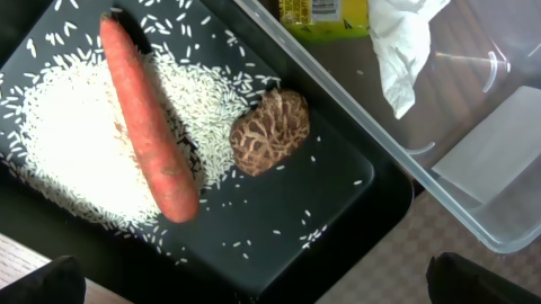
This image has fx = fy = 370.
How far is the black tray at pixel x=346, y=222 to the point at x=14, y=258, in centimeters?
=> About 25.3cm
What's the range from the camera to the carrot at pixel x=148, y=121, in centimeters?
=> About 21.7cm
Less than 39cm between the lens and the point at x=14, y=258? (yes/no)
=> Yes
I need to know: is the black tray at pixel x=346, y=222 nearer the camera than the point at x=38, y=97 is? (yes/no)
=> No
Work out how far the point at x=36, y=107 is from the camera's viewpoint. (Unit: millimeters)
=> About 222mm
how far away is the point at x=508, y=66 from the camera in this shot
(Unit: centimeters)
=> About 28.6cm
